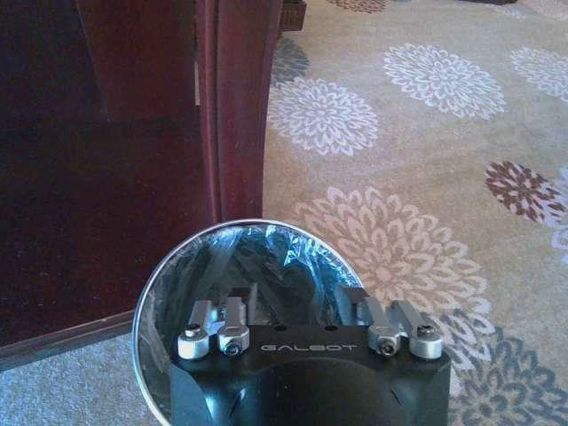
Query: Given the spot at pixel column 391, row 46 and the spot at pixel column 51, row 193, return the one farther from the camera.
Result: The spot at pixel column 391, row 46
Query: What's the z-distance of the spot at pixel column 92, row 235 from the camera?
Result: 0.541 m
Query: So how far away from us is the spot at pixel column 520, row 260 in this picture?
Result: 0.756 m
Query: distance camera the spot at pixel column 433, row 272
Result: 0.700 m
Query: please estimate depth for the spot at pixel column 506, row 170
Result: 0.937 m
Query: Depth estimate for the spot at pixel column 68, row 64, please.
Result: 0.585 m
Query: What is the direct line distance between the spot at pixel column 68, row 64 and the spot at pixel column 433, row 272?
Result: 0.775 m
